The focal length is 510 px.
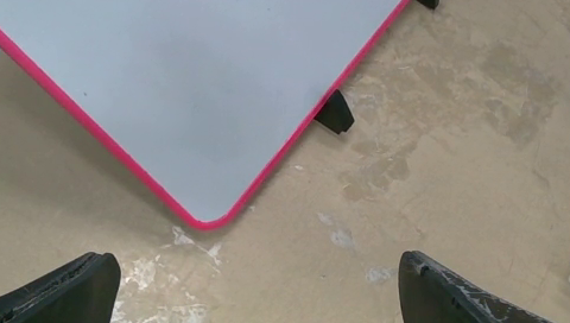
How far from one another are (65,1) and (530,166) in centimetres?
35.7

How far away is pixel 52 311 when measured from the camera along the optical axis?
104mm

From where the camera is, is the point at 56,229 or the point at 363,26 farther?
the point at 363,26

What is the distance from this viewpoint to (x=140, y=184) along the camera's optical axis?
36.0 centimetres

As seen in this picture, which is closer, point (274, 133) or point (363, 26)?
point (274, 133)

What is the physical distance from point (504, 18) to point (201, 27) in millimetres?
297

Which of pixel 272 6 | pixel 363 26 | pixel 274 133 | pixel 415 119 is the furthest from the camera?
pixel 415 119

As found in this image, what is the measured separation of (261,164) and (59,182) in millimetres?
141

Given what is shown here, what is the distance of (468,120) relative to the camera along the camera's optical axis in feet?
1.374

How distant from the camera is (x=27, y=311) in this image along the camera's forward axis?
0.095 metres

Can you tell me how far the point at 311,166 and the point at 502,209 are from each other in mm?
155

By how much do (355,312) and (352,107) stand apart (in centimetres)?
15.7

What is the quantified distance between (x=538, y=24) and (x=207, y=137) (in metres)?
0.331

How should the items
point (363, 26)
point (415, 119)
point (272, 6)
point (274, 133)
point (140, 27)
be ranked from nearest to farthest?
point (140, 27)
point (272, 6)
point (274, 133)
point (363, 26)
point (415, 119)

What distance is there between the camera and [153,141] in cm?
29.5

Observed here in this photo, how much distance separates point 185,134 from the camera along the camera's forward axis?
12.12 inches

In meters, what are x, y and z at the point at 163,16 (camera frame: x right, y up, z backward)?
(-0.067, 0.080, -0.282)

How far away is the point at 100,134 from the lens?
273 mm

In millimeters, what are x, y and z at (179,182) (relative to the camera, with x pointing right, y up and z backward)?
(-65, -13, -313)

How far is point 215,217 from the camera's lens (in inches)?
13.26

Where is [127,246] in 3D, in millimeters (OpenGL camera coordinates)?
(-108, -58, -345)

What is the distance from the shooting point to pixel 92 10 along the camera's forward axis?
25.7cm
